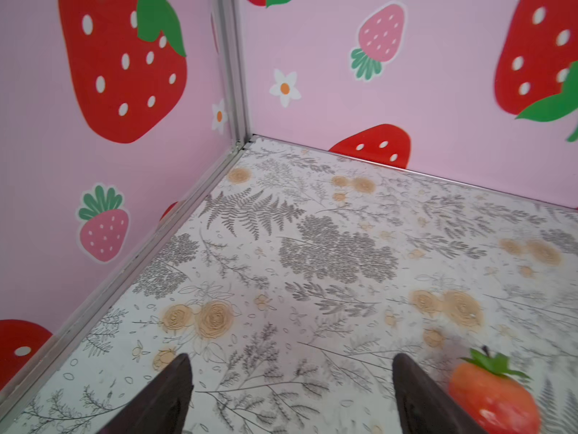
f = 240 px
> I need the actual distance from the point at column 439, row 183 to the point at column 108, row 124, not the on-screen one.
Roughly 488mm.
> Does the camera see the point at column 476, row 305 at a greater distance than the point at column 379, row 413? (Y/N)
Y
> the depth at the point at column 116, row 297?
I'd say 274mm.
> How far into the scene is the point at column 90, row 161, counting from the camera?
About 299mm.
> what depth is the point at column 108, row 124 at
Depth: 305mm.
> Distance between the point at column 35, row 397 and the point at column 379, row 413 please
It comes to 301mm.
> Nearer to camera: the point at column 35, row 397, or the point at column 439, row 183?
The point at column 35, row 397 is closest.
